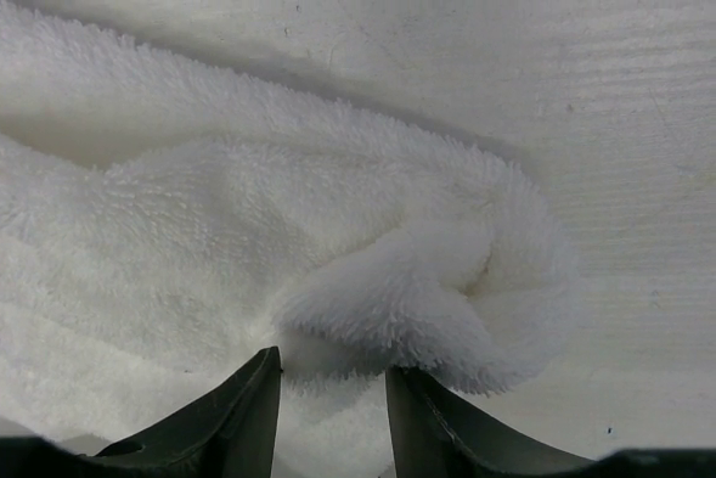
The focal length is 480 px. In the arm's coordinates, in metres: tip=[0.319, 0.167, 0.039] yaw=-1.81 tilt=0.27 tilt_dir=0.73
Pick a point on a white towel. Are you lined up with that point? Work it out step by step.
White towel: pixel (424, 303)
Spot straight below the gripper: (332, 357)
Offset right in the image ≈ 0.025 m
Offset up in the image ≈ 0.029 m
Image right, in the arm's axes = (cos(yaw), sin(yaw)) = (cos(-1.81), sin(-1.81)) = (-0.237, -0.972)
Image up, in the arm's axes = (-sin(yaw), cos(yaw)) = (0.972, -0.237)
Move = offset right × image right + offset up × image up = 0.025 × (-0.237, -0.972) + 0.029 × (0.972, -0.237) = (0.022, -0.031) m
Goal = tip + move = (0.319, 0.167) + (0.022, -0.031) = (0.341, 0.136) m
Distance to move = √(0.022² + (-0.031)²) = 0.038 m
Lined up (within 0.02 m)? 0.038 ≥ 0.02, so no
